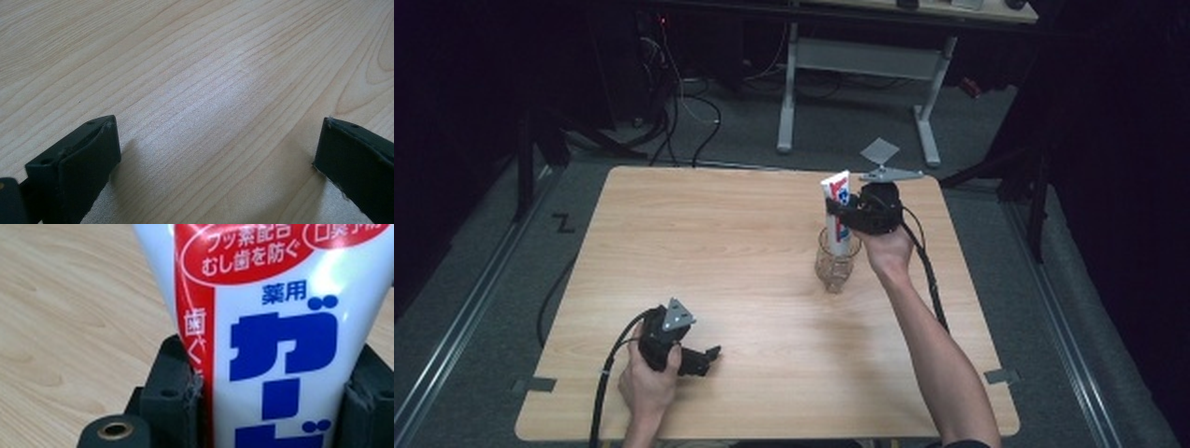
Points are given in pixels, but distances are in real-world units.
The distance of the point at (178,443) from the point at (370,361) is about 4.5 centimeters.
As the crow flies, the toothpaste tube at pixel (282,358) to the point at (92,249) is 40.6 centimeters.
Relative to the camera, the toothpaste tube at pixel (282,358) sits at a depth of 8.0 centimeters.
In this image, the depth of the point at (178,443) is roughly 7.8 centimeters.
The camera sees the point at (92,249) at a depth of 45.4 centimeters.
